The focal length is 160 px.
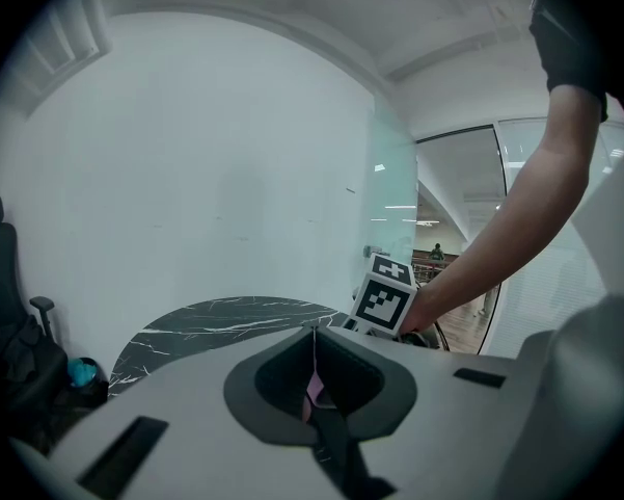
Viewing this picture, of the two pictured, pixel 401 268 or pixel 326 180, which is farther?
pixel 326 180

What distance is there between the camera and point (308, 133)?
0.810 meters

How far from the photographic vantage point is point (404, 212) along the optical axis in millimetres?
1295

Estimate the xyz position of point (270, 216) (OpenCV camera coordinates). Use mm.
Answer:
(-210, -169, 770)

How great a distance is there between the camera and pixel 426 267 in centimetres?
341.7

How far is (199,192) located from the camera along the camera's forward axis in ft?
1.924

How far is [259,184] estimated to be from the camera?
71.9cm

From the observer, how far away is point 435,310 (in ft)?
0.548

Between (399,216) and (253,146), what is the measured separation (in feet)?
4.027

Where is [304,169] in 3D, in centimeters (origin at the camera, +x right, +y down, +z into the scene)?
(-4.2, -45.4, 83.0)

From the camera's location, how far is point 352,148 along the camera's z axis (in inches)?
38.34

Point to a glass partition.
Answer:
(392, 195)

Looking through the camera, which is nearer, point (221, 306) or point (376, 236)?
point (221, 306)

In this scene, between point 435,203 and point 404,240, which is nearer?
point 404,240

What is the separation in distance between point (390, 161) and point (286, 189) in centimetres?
98.5

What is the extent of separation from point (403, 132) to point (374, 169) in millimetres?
734

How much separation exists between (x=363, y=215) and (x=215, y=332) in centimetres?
108.2

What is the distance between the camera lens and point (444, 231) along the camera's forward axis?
3.583 metres
